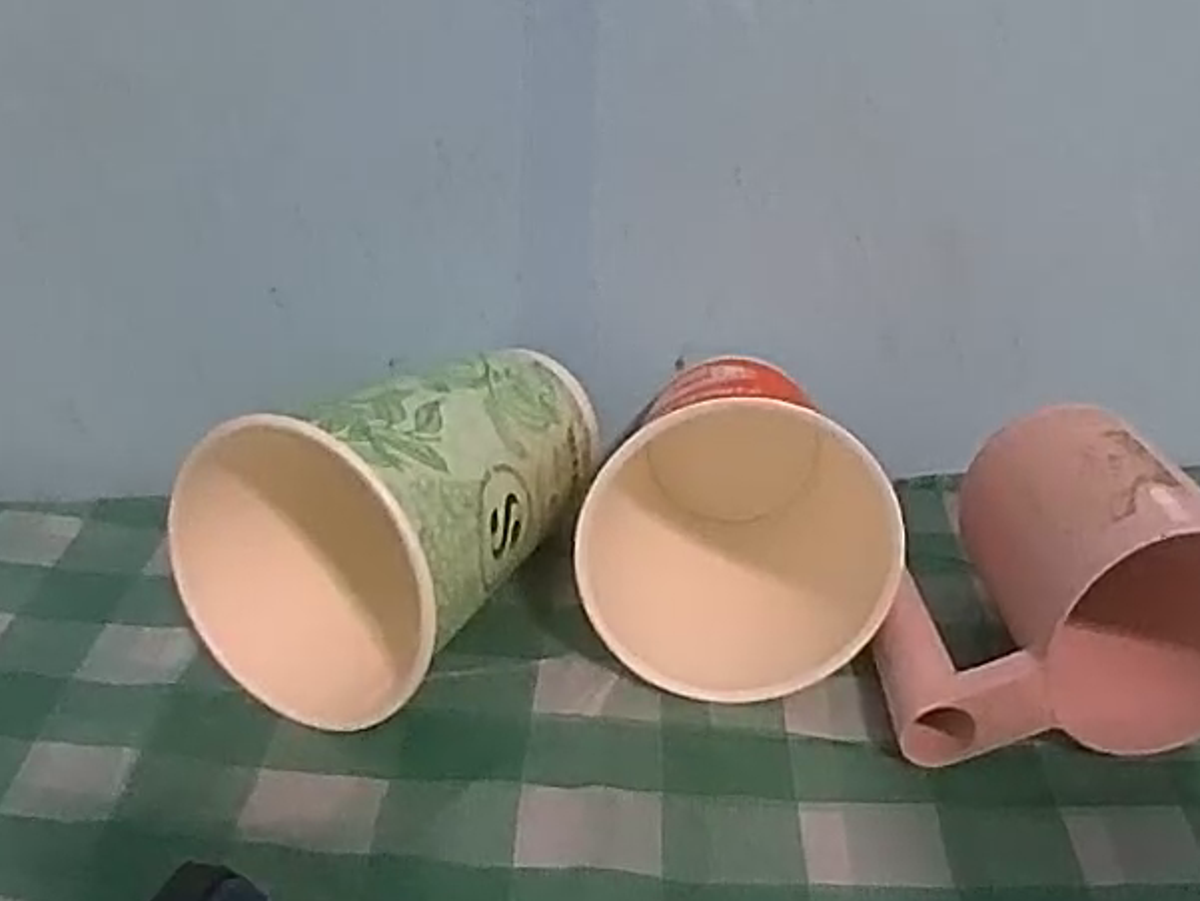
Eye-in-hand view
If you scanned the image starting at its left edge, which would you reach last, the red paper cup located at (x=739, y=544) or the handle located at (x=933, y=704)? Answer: The handle.
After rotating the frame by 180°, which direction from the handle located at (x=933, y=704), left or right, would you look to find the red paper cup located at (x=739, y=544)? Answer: Right.
